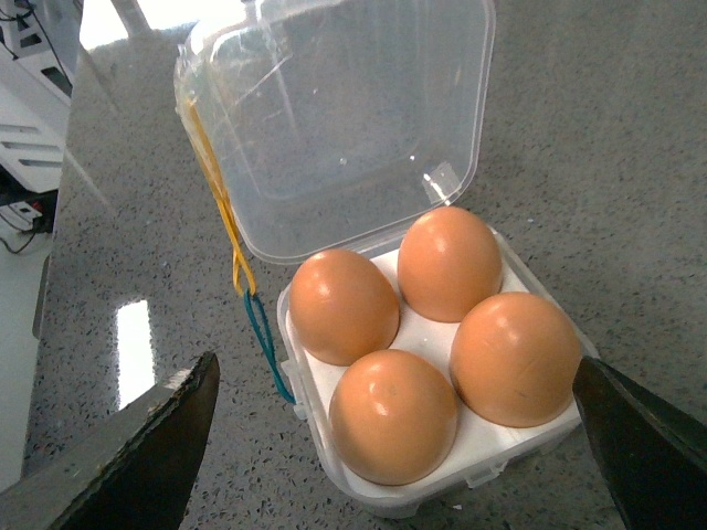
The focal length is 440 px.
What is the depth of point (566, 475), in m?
0.16
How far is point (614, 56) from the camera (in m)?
0.35
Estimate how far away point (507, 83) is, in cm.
34.5
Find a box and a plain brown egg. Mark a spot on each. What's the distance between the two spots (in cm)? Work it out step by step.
Box: pixel (519, 447), depth ≈ 14.1 cm
Plain brown egg: pixel (392, 414), depth ≈ 13.1 cm
Difference across the image ≈ 4.4 cm
Depth difference = 14.1 - 13.1 = 1.0 cm
Straight-line distance = √(difference across the image² + depth difference²) = √(4.4² + 1.0²) = 4.5 cm
